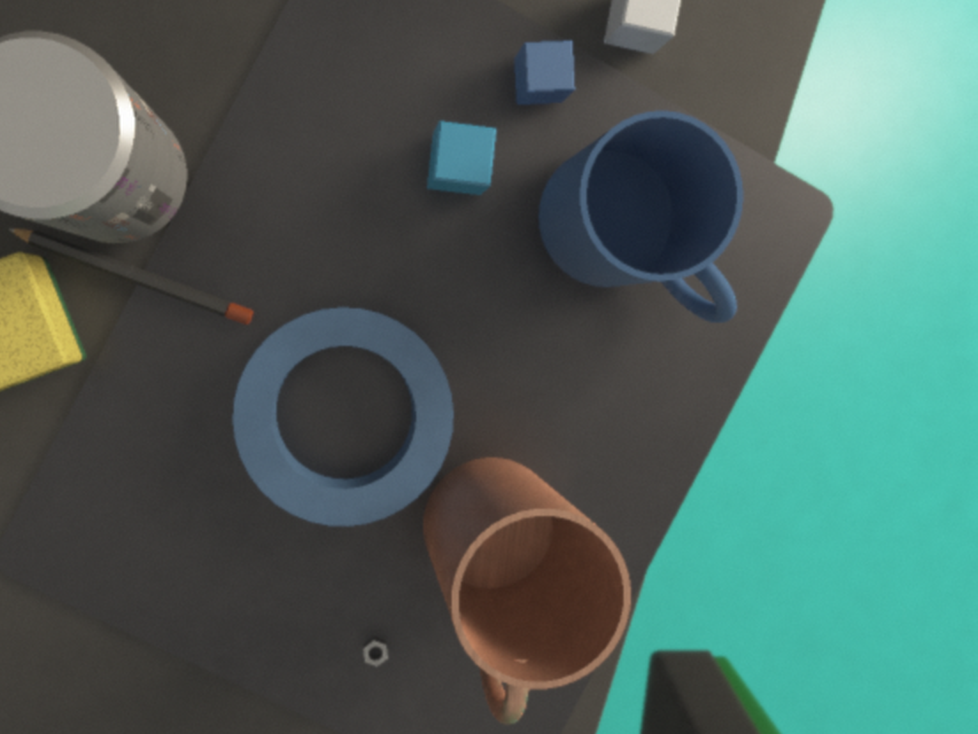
I wonder which is closer to the gripper fingertips, the can or the cube near (461, 158). Answer in JSON. Answer: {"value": "can"}
In the wrist cam, what up/down offset separates the end effector's pointing axis from the mug near (647, 210)? Answer in inches. Answer in JSON. Positive means down. Answer: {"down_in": -1.2}
In the gripper's own frame, where vertically is the block near (544, 73) compared with the gripper's line of pointing? Answer in inches. Answer in JSON. Count down as positive. Answer: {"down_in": -4.1}
how far the roll of tape near (318, 488) from gripper fingers
Answer in inches. Answer in JSON. Answer: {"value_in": 11.5}
to reach the mug near (523, 580) do the jaws go right? Answer in JSON. Answer: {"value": true}
Gripper needs to go left or right to reach the mug near (647, 210)? Answer in JSON. Answer: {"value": "right"}
How much left-right adjustment before the fingers are lined up with the block near (544, 73)? Answer in inches. Answer in JSON. Positive means right. Answer: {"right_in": 3.8}
